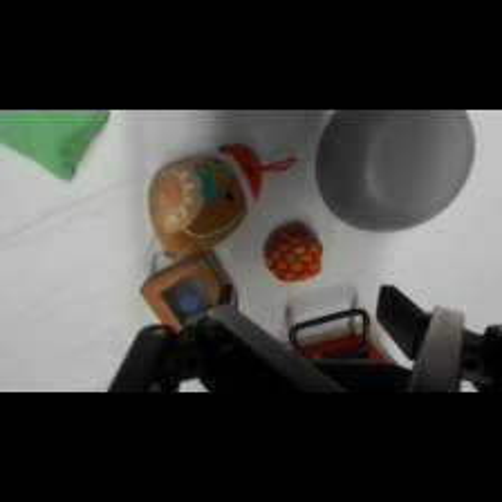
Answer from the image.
The small red-orange toy at pixel (294,254) has a width of 6.4 cm.
